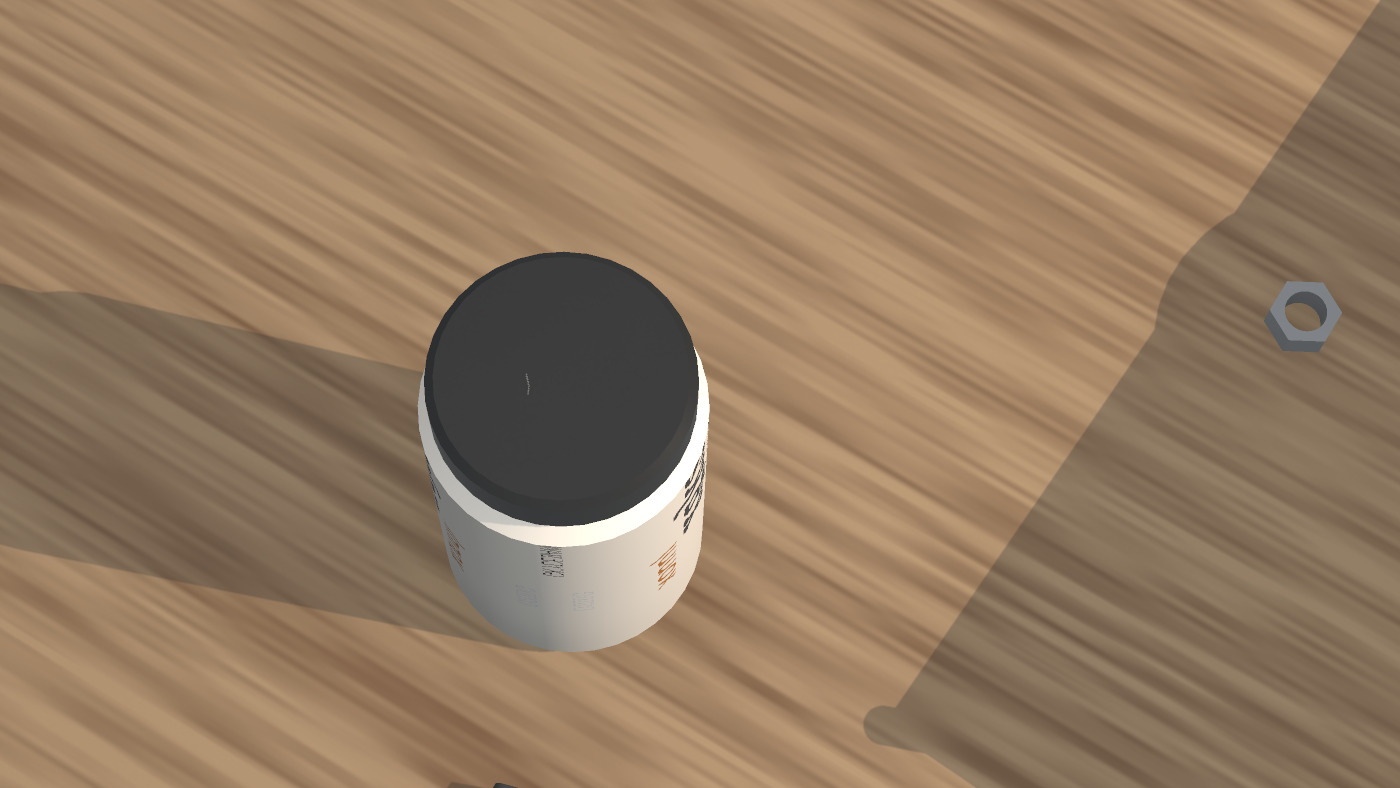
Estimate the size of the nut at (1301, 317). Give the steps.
Physical size ≈ 2.0 cm
Opposite edges: (1282, 350), (1322, 283)
Size in pixels = √((1322 − 1282)² + (350 − 283)²) = 78 px
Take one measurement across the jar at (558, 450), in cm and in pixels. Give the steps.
Physical size ≈ 6.2 cm
Opposite edges: (422, 443), (706, 459)
Size in pixels = √((706 − 422)² + (459 − 443)²) = 284 px
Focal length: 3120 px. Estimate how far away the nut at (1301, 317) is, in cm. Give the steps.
Distance = focal length × physical size ÷ size in pixels = 3120 × 2.0 ÷ 78 = 80.0 cm
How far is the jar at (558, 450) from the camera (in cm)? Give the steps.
Distance = focal length × physical size ÷ size in pixels = 3120 × 6.2 ÷ 284 = 68.1 cm
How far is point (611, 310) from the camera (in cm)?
67.2
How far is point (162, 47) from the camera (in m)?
0.823
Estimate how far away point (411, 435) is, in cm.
78.9
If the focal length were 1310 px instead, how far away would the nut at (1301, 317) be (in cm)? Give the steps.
Distance = focal length × physical size ÷ size in pixels = 1310 × 2.0 ÷ 78 = 33.6 cm
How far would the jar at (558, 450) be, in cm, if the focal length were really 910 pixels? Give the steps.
Distance = focal length × physical size ÷ size in pixels = 910 × 6.2 ÷ 284 = 19.9 cm
